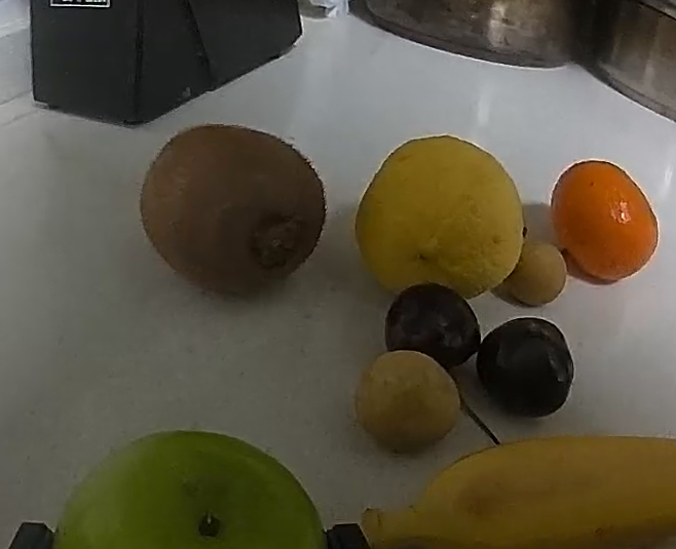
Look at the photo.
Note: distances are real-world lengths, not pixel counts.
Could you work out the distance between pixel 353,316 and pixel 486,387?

approximately 51 mm

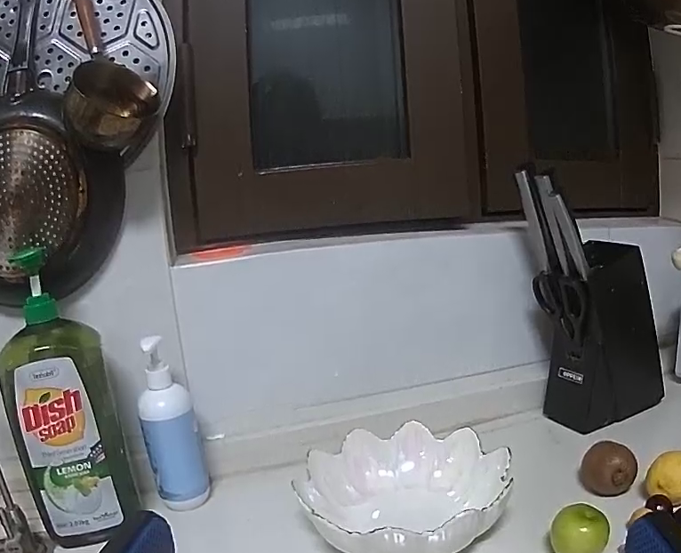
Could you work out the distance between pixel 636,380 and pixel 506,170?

approximately 340 mm

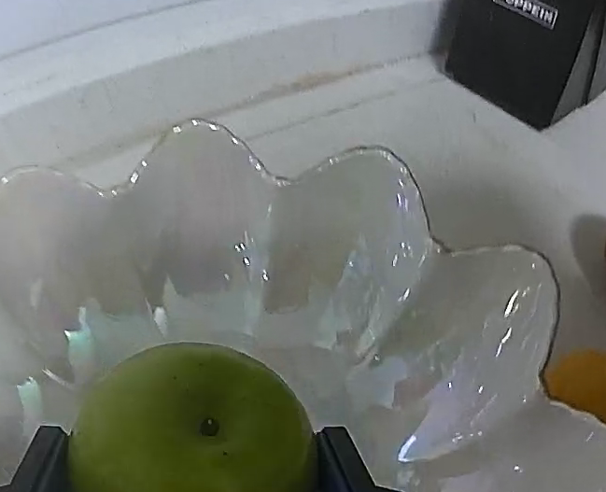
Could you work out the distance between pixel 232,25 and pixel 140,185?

approximately 140 mm

